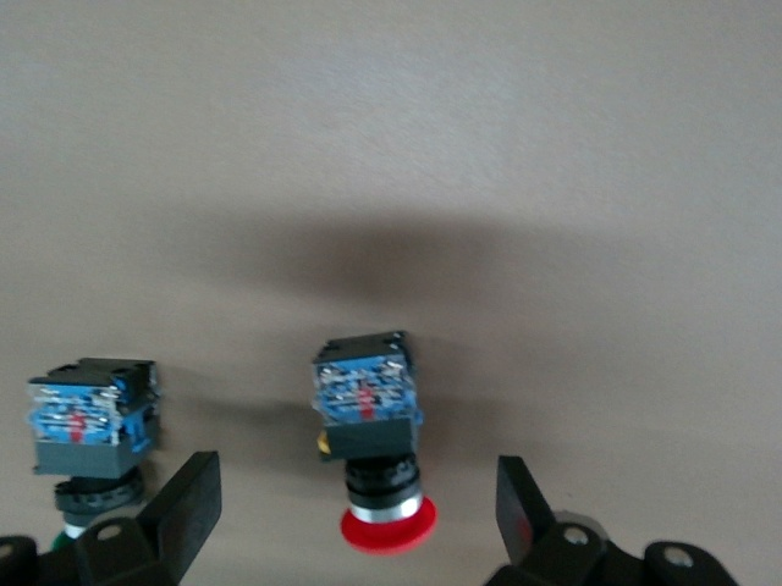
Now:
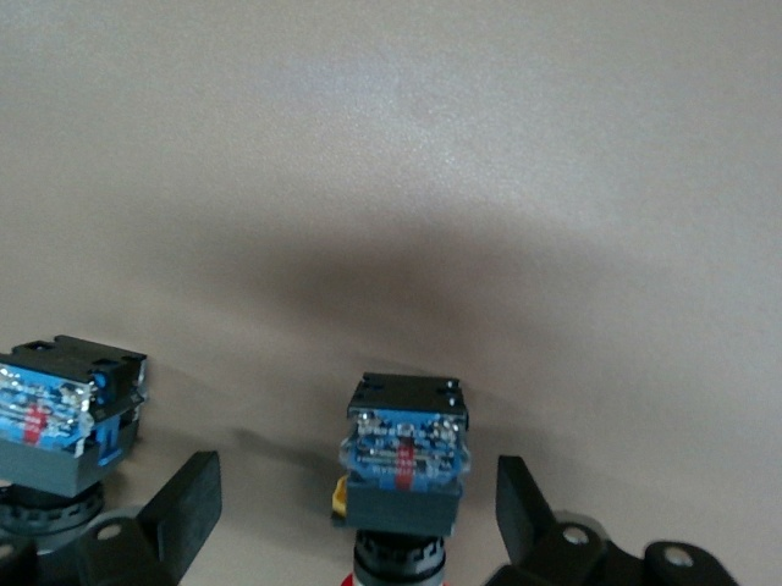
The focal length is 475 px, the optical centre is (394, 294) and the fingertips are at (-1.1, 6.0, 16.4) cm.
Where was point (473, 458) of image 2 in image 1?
[419, 387]
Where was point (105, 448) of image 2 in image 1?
[136, 438]
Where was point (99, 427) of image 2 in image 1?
[127, 422]
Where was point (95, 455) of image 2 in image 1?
[129, 444]
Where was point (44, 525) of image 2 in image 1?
[102, 504]
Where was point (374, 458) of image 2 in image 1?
[340, 400]
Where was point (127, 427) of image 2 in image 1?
[150, 421]
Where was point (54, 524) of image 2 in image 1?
[109, 503]
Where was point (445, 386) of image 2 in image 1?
[392, 337]
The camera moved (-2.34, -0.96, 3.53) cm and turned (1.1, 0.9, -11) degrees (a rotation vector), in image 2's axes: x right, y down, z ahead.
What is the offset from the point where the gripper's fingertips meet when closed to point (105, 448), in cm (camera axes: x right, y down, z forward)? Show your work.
Match in image 1: (136, 438)
Lens distortion: small
With the camera's turn undone = (136, 438) rotated by (-1.1, -0.9, 11) degrees = (101, 396)
Shift in y = 396 - 448 = -52 px
Pixels from centre = 396 - 294 = 102 px
Depth = (focal length * move down - pixels from centre * move ahead) / shift = (475 * (-0.96) - 102 * 3.53) / (-52) = (-456 - 360.06) / (-52) = -816.06 / (-52) = 15.7 cm
Right of the camera ≈ -9.7 cm
Down from the camera ≈ 5.2 cm
Offset = (right, down, depth) - fingertips = (-9.7, 5.2, 15.7) - (-1.1, 6.0, 16.4) = (-8.6, -0.8, -0.7) cm
Between the fingers? no
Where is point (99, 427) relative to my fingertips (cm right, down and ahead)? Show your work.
Match in image 1: (127, 422)
Lens distortion: small
With the camera's turn undone = (127, 422) rotated by (-1.1, -0.9, 11) degrees = (95, 378)
Shift in y = 378 - 427 = -49 px
Pixels from centre = 378 - 294 = 84 px
Depth = (focal length * move down - pixels from centre * move ahead) / shift = (475 * (-0.96) - 84 * 3.53) / (-49) = (-456 - 296.52) / (-49) = -752.52 / (-49) = 15.4 cm
Right of the camera ≈ -9.7 cm
Down from the camera ≈ 4.4 cm
Offset = (right, down, depth) - fingertips = (-9.7, 4.4, 15.4) - (-1.1, 6.0, 16.4) = (-8.6, -1.6, -1.0) cm
Between the fingers? no
